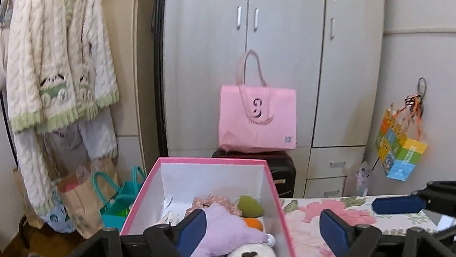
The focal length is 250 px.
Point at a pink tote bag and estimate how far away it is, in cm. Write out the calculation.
Position in the image: (256, 117)
Opposite edges: (257, 54), (257, 152)
Span in pixels = 152 - 54 = 98 px
Physical span ≈ 41.9 cm
Distance from the camera = focal length × physical span / span in pixels = 250 × 41.9 / 98 = 106.9 cm
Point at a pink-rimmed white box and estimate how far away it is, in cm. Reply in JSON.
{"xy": [185, 179], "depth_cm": 45.3}
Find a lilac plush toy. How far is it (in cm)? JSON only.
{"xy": [227, 231], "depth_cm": 30.8}
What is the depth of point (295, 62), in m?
1.02
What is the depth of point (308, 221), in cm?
47.2
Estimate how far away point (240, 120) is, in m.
0.97
